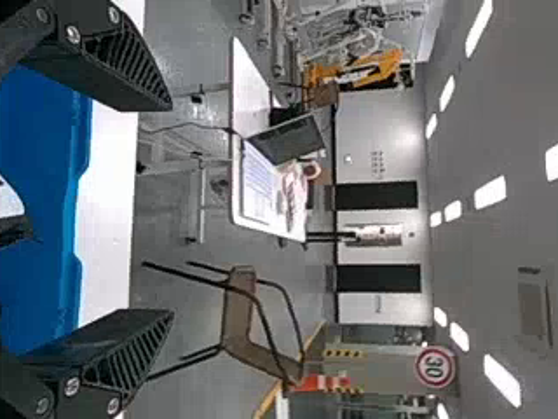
Depth estimate for point (196, 288), please. Use a full sentence.
Relative to the camera, point (196, 288) sits at a depth of 2.45 m.
Depth estimate for point (555, 358), please. Use a full sentence.
Relative to the camera, point (555, 358) sits at a depth of 3.27 m.
Depth estimate for point (274, 178), please. Use a full sentence.
Relative to the camera, point (274, 178) sits at a depth of 1.57 m.
Depth estimate for point (103, 128), please. Use a full sentence.
Relative to the camera, point (103, 128) sits at a depth of 0.51 m.
Depth estimate for point (157, 142), please. Use a full sentence.
Relative to the camera, point (157, 142) sits at a depth of 1.32 m.
